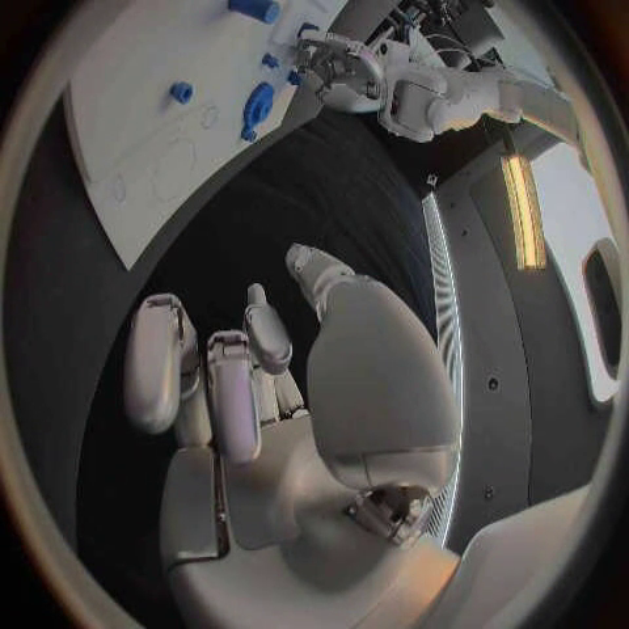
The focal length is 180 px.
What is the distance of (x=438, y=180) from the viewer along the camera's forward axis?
2.25 metres

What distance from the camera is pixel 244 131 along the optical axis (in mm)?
208

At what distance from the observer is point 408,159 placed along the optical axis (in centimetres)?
216.8

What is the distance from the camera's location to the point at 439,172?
2.17 m

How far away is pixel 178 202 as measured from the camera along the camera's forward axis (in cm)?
17.9

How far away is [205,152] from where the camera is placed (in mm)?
167

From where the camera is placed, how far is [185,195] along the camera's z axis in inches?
7.30

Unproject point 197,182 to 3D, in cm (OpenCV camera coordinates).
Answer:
(-15.8, -14.8, 19.4)

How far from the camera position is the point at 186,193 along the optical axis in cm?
18.5

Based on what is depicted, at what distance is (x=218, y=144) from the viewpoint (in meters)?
0.18

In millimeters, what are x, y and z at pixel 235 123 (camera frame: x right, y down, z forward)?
(-104, -213, 180)
